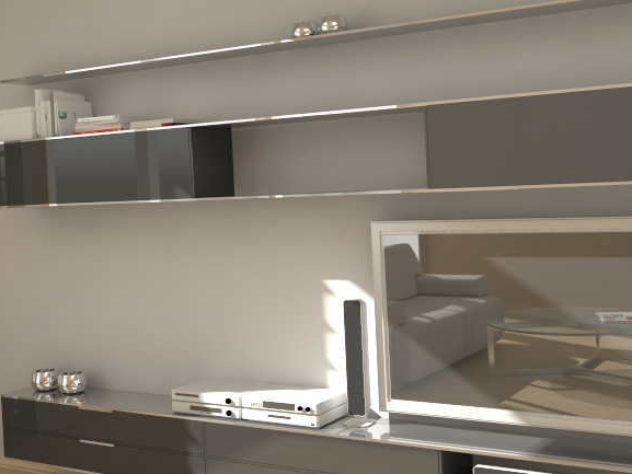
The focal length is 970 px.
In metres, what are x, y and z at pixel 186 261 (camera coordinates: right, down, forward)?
(-0.58, 0.11, 4.31)

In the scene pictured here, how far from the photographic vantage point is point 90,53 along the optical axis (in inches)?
177

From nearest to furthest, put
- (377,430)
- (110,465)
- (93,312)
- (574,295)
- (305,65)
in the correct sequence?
1. (574,295)
2. (377,430)
3. (305,65)
4. (110,465)
5. (93,312)

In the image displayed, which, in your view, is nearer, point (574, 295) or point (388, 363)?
point (574, 295)

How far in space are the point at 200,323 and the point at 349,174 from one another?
0.99 metres

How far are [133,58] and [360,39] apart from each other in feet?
3.80

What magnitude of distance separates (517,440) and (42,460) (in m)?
2.19

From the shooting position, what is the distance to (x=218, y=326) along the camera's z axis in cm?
425

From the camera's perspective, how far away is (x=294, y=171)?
4010 mm

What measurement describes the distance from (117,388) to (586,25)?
2623 millimetres

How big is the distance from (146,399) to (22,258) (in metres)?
1.06

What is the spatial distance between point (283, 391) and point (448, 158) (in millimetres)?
1230

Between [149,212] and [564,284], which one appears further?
[149,212]

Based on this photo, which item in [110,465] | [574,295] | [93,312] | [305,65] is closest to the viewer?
[574,295]

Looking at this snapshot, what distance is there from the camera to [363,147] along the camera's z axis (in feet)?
12.6

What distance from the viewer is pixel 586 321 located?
3398 millimetres

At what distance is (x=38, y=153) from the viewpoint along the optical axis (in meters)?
4.30

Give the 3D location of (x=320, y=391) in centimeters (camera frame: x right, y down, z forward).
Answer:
(1, 62, 395)

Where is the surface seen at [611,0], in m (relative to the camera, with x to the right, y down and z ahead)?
(0.96, -0.77, 3.25)

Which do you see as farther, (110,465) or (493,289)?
(110,465)

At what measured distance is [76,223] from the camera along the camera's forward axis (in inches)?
182

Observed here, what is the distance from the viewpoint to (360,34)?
3.67 metres

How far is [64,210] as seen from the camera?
183 inches
